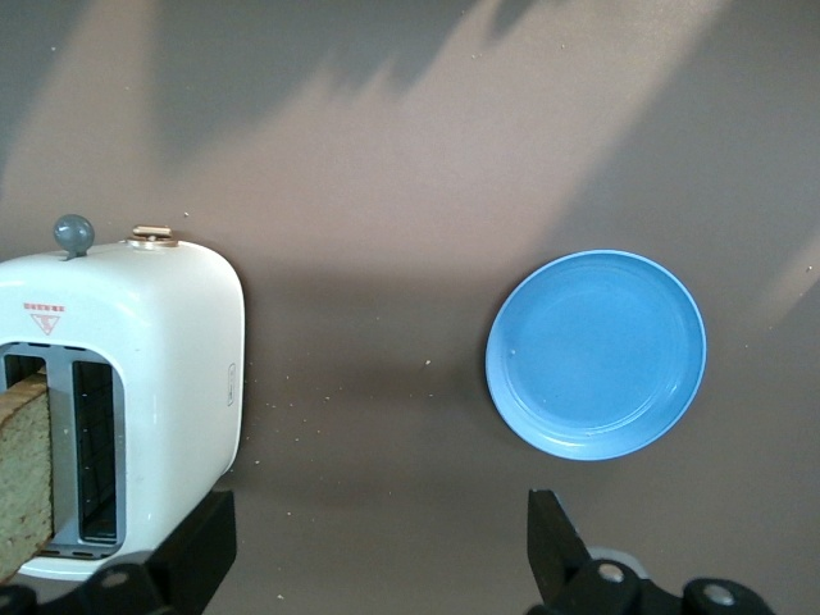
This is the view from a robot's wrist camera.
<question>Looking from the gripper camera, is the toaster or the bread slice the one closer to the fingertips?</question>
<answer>toaster</answer>
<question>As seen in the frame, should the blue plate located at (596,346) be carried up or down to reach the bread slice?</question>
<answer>down</answer>
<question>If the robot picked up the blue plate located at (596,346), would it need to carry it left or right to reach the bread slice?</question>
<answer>left</answer>
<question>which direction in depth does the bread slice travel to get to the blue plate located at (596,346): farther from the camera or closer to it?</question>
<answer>farther</answer>
